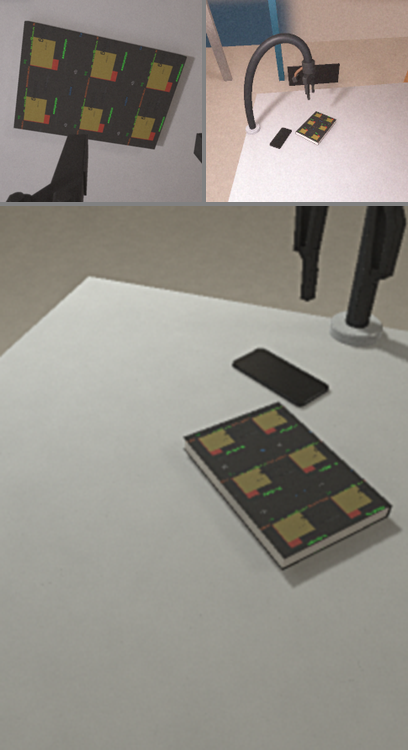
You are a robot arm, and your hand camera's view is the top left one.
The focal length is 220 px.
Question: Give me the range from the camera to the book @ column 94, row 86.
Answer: ~32.4 cm

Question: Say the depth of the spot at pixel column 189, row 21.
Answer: ~32.6 cm

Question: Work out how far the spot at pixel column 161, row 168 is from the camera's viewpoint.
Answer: ~41.6 cm

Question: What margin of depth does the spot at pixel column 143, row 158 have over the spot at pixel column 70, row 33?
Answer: ~10.8 cm

